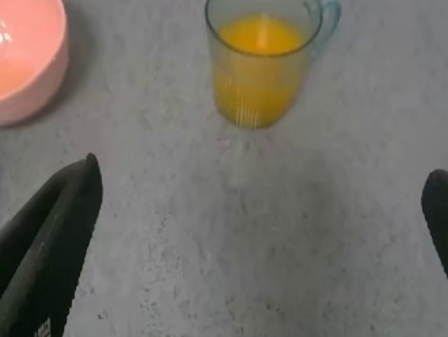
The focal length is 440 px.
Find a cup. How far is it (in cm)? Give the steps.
Position in the image: (271, 21)
Edges: (205, 14), (305, 73)
Span in pixels = sqrt((305 - 205)^2 + (73 - 14)^2) = 116 px
Real span: about 8.6 cm
Distance = focal length * real span / span in pixels = 440 * 8.6 / 116 = 32.6 cm
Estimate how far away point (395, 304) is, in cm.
34.4
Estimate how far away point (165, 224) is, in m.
0.366
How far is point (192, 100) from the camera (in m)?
0.411
